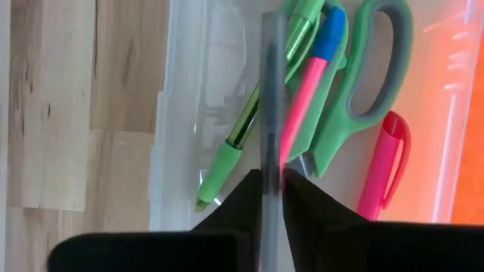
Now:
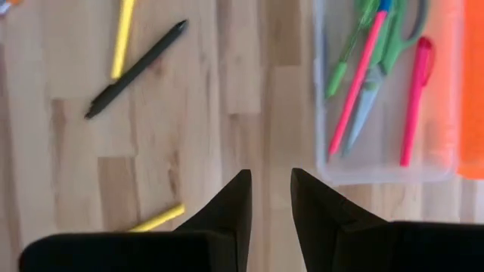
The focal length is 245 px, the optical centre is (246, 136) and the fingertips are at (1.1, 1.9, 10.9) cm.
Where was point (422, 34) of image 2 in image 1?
[392, 109]
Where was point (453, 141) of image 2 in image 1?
out of view
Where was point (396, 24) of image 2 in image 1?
[345, 87]
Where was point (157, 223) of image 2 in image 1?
out of view
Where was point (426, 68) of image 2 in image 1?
[393, 174]
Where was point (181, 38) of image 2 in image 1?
out of view
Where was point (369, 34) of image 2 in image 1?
[293, 101]
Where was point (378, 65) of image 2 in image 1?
[304, 157]
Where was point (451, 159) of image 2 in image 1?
out of view
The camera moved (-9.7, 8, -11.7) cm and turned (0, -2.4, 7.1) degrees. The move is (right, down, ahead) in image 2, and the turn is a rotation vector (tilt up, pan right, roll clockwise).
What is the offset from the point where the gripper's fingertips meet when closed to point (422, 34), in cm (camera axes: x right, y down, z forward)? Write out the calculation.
In image 1: (392, 109)
Lens distortion: small
Corrected for the turn = (392, 109) rotated by (0, 2.4, -7.1) degrees = (402, 89)
Parallax in y = 89 - 34 = 55 px
Pixels from centre = 89 - 136 = -47 px
Depth = (focal length × move down - pixels from centre × move ahead) / parallax = (245 × 8 - (-47) × (-11.7)) / 55 = (1960 - 549.9) / 55 = 1410.1 / 55 = 25.6 cm
Right of the camera ≈ 18.7 cm
Down from the camera ≈ -10.8 cm
Offset = (right, down, depth) - fingertips = (18.7, -10.8, 25.6) - (1.1, 1.9, 10.9) = (17.6, -12.7, 14.7) cm
Is that point where the fingertips would close? no
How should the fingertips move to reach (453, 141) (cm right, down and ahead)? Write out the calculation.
In image 1: out of view, so can't triangulate
Estimated depth ≈ 23.2 cm
Right of the camera ≈ 19.9 cm
Down from the camera ≈ 0.5 cm
Offset = (right, down, depth) - fingertips = (19.9, 0.5, 23.2) - (1.1, 1.9, 10.9) = (18.8, -1.4, 12.3) cm
Is that point where the fingertips would close? no
